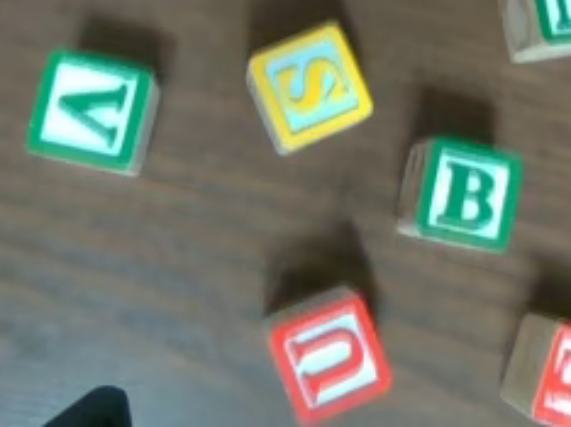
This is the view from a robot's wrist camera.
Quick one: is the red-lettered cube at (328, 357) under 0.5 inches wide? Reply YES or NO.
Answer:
NO
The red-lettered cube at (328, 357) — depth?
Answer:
9 inches
